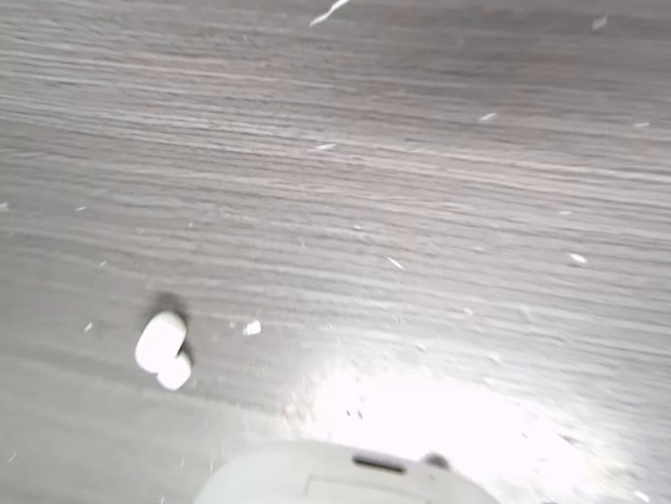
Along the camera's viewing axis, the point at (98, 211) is 0.229m out.
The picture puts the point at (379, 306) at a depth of 0.209m.
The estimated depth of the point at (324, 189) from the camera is 0.204m.
